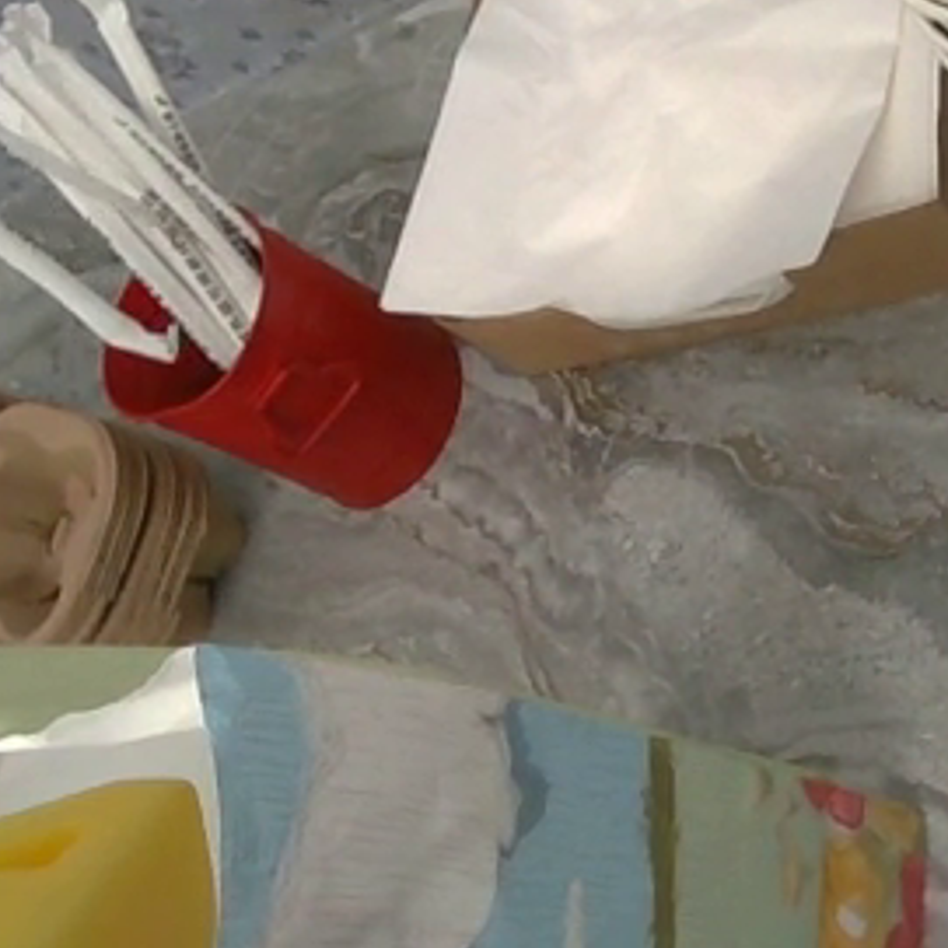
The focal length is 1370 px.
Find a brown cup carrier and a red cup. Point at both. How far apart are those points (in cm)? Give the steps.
Brown cup carrier: pixel (43, 522), depth ~ 62.2 cm
Red cup: pixel (337, 400), depth ~ 53.6 cm
Difference in the image plane ~ 16.1 cm
Depth difference = 62.2 - 53.6 = 8.6 cm
Distance = sqrt(difference in the image plane**2 + depth difference**2) = sqrt(16.1**2 + 8.6**2) = 18.3 cm
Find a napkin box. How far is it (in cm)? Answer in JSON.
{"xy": [942, 243], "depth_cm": 43.8}
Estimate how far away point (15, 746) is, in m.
0.247
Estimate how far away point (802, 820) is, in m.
0.346
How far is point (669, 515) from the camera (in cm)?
50.2
